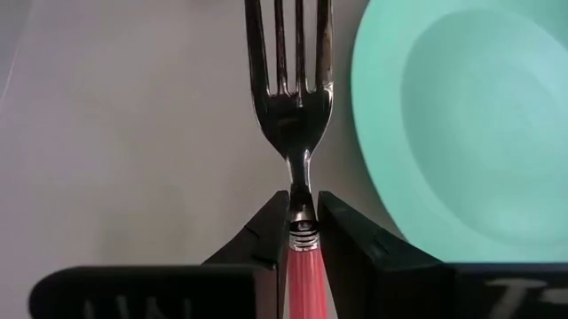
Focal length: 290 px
Q1. Looking at the image, how far left or right of the fingertips is the plate seen at (461, 116)?
A1. Compared with the fingertips, the plate seen at (461, 116) sits off to the side by 4.5 inches right.

Q2. Fingertips to the pink-handled fork seen at (299, 122): how far?
A2. From the end effector fingertips to the pink-handled fork seen at (299, 122) it is 1.3 inches.

Q3. How far past the fingertips, in the pointing direction, is the plate seen at (461, 116)?
A3. The fingertips would draw even with the plate seen at (461, 116) after a forward move of 3.9 inches.

Q4. What is the vertical displacement of the plate seen at (461, 116) from the gripper axis in the gripper's own frame?
A4. Looking through the wrist camera, the vertical separation between the gripper's forward line and the plate seen at (461, 116) is 0.5 inches up.

